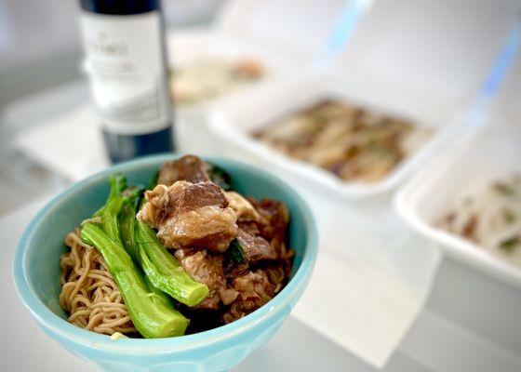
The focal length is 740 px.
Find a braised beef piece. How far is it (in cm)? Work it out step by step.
Location: (190, 216)
Opposite edges: (145, 204), (236, 228)
Size in the image = sqrt((236 - 145)^2 + (228 - 204)^2) = 94 px
Actual size ≈ 4.8 cm
Distance = focal length * actual size / size in the image = 740 * 4.8 / 94 = 37.8 cm
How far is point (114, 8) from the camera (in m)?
0.526
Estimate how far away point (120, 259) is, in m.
0.380
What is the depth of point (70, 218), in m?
0.427
